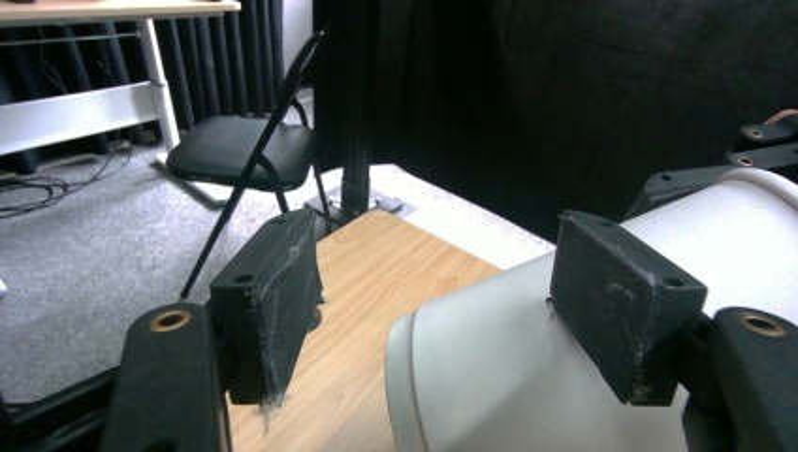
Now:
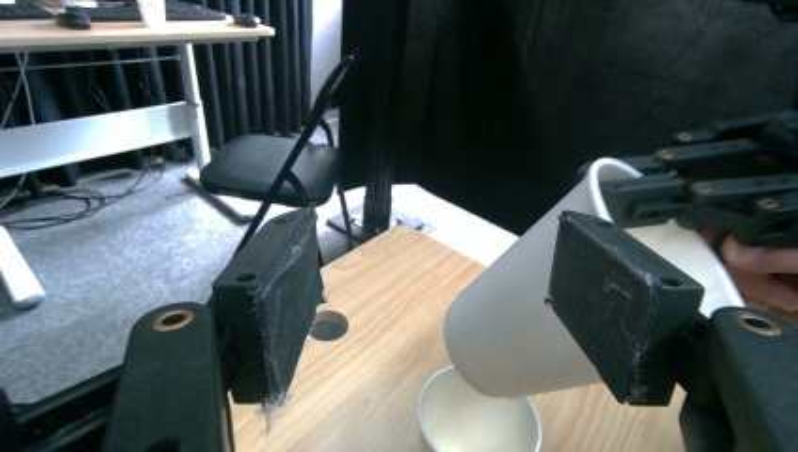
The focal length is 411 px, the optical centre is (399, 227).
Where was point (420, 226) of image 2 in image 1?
[399, 208]
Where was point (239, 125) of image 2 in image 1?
[210, 105]
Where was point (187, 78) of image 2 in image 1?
[150, 56]
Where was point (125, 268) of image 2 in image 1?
[93, 259]
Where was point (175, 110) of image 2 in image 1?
[139, 90]
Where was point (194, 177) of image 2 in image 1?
[163, 162]
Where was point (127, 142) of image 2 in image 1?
[87, 126]
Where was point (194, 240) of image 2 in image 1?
[166, 227]
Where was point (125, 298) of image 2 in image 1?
[94, 290]
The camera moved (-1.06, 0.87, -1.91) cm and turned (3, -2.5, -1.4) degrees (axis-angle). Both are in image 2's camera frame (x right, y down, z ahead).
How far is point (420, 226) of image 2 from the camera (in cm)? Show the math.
In image 1: (399, 208)
Lens distortion: small
Without the rotation = (399, 208) rotated by (-3, 2.5, 1.4) degrees = (417, 230)
Parallax in y = 230 - 226 = 4 px, too small to triangulate
Estimated depth ~ 178.7 cm
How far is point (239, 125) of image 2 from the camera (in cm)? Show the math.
In image 1: (210, 105)
Lens distortion: small
Without the rotation = (210, 105) rotated by (-3, 2.5, 1.4) degrees = (236, 126)
Parallax in x = 236 - 239 = -3 px, too small to triangulate
Estimated depth ~ 217.3 cm
